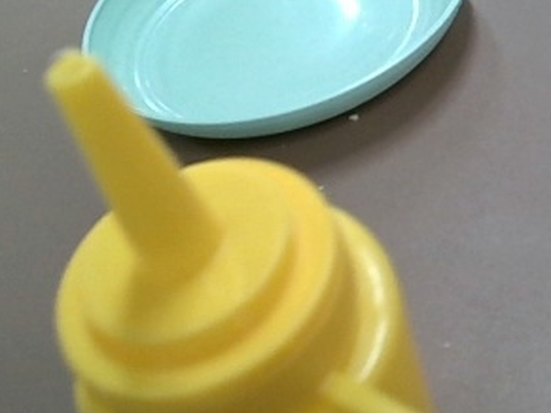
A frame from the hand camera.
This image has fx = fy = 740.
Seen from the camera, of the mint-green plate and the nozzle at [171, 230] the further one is the mint-green plate.
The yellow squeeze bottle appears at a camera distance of 0.084 meters.
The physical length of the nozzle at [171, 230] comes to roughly 0.028 meters.
